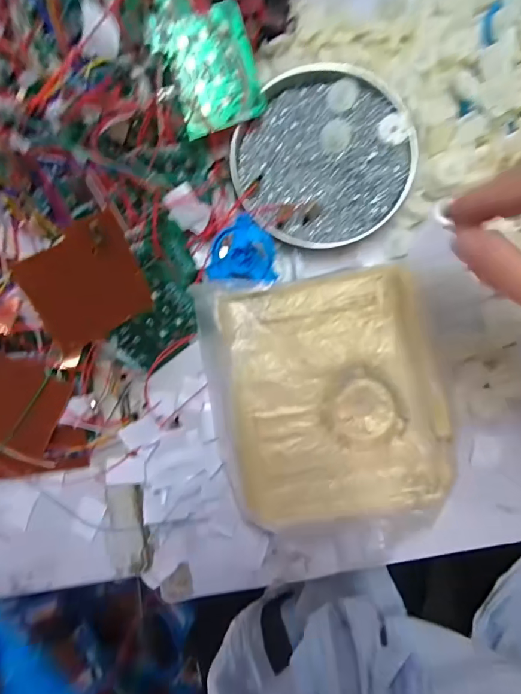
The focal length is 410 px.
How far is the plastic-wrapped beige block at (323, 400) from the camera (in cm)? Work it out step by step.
Edges: (328, 274), (328, 524)
Actual size ≈ 18.6 cm
Size in pixels = 524 − 274 = 250 px
Depth = focal length × actual size / size in pixels = 410 × 18.6 / 250 = 30.5 cm
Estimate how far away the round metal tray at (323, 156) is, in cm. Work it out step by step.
Edges: (229, 156), (418, 156)
Actual size ≈ 14.8 cm
Size in pixels = 418 − 229 = 189 px
Depth = focal length × actual size / size in pixels = 410 × 14.8 / 189 = 32.1 cm
